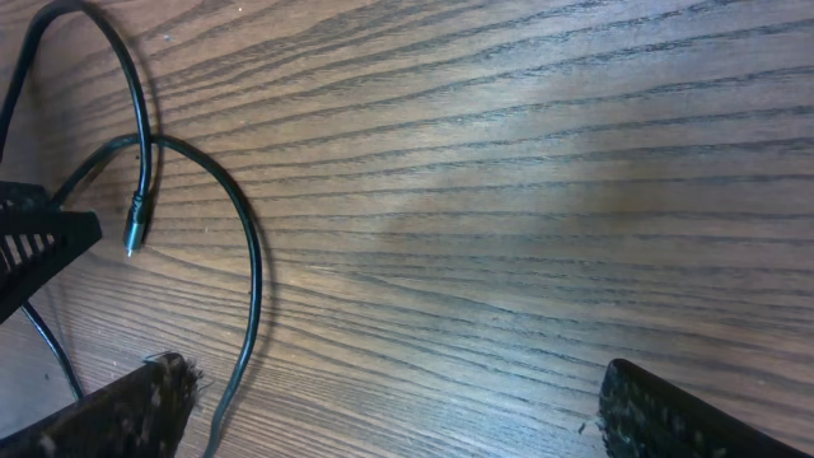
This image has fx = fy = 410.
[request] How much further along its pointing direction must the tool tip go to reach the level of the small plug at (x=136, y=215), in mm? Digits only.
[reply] 129
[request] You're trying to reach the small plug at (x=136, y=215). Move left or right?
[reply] left
